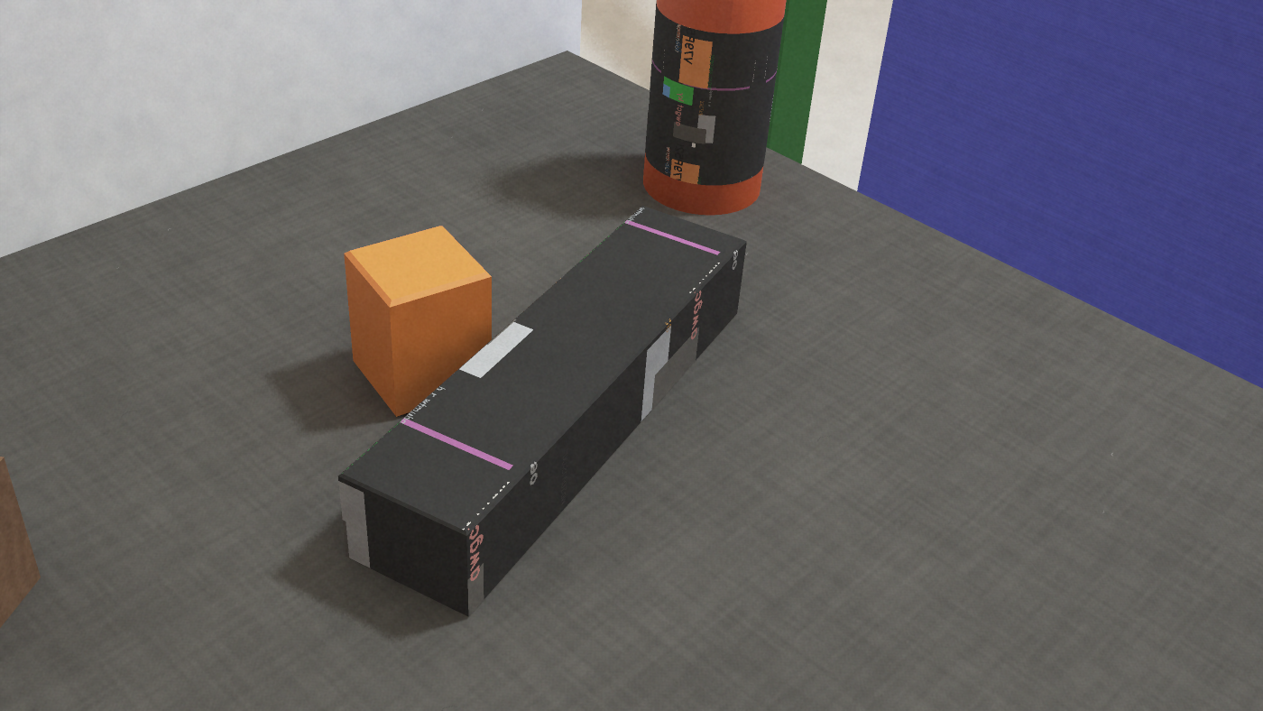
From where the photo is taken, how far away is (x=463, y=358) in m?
0.46

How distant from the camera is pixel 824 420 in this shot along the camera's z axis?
47.2 cm

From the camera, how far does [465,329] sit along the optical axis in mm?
454

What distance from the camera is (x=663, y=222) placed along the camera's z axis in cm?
50.6

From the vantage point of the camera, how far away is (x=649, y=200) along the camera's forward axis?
587 millimetres

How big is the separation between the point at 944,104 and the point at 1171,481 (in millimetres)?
549

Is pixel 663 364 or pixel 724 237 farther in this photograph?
pixel 724 237

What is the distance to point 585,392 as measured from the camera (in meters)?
0.42

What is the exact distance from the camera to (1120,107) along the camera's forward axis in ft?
2.83

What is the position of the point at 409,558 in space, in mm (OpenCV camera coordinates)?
(-65, 60, 389)

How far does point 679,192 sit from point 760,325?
0.292ft

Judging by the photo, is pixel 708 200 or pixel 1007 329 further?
pixel 708 200

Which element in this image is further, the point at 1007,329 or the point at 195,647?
the point at 1007,329

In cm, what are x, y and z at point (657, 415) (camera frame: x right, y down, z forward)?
(0.9, 2.1, 46.9)

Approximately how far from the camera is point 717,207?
0.58 metres

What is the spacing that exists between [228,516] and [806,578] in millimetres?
183

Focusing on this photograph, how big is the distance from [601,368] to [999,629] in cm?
14.8
